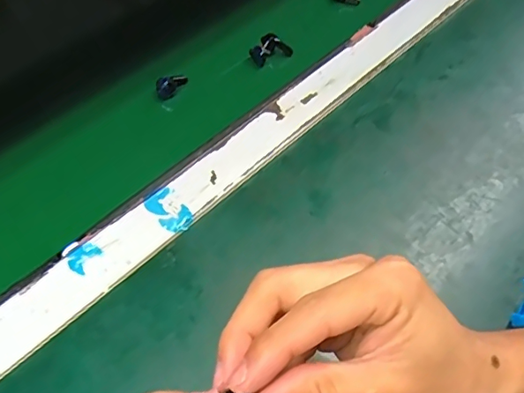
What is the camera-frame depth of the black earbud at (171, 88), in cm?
44.7
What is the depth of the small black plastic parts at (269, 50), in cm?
47.8
